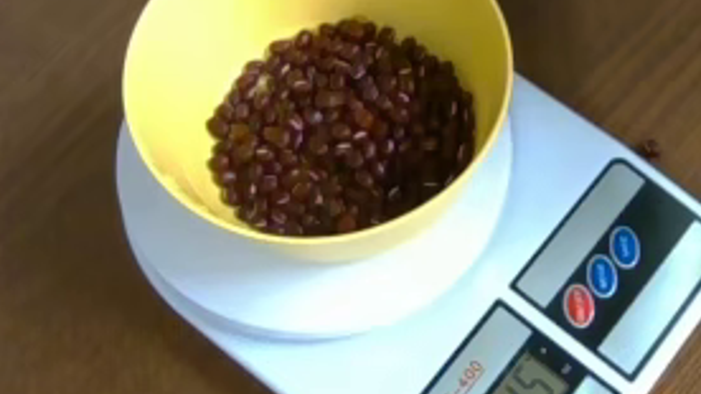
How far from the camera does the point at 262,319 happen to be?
0.287 m

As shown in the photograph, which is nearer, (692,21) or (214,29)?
(214,29)

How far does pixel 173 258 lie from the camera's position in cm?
29.9

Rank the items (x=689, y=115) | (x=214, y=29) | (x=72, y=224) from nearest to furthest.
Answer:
1. (x=214, y=29)
2. (x=689, y=115)
3. (x=72, y=224)

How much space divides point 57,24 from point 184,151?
14.3 cm

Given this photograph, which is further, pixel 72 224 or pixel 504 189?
pixel 72 224

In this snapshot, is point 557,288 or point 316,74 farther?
point 316,74

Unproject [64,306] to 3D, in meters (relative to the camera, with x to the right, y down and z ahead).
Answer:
(-0.108, 0.043, 0.342)

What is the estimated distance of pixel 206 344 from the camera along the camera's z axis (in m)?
0.325

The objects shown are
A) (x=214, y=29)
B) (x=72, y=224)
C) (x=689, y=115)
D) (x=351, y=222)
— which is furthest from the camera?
(x=72, y=224)

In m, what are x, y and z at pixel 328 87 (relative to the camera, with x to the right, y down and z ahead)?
(-0.006, -0.038, 0.305)

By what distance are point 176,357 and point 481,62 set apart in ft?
0.518

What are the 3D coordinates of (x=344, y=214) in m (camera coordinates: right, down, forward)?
(-0.001, 0.006, 0.286)

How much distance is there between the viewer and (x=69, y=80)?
388 mm

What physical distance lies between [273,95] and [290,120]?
0.015 meters

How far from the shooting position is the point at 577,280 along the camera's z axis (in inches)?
11.41

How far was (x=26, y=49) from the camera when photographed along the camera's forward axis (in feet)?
1.307

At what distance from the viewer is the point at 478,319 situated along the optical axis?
0.288 meters

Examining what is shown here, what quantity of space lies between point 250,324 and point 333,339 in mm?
29

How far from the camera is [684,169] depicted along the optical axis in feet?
1.063

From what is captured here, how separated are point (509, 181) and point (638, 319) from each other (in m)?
0.070

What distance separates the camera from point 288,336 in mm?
288

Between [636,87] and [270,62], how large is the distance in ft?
0.493
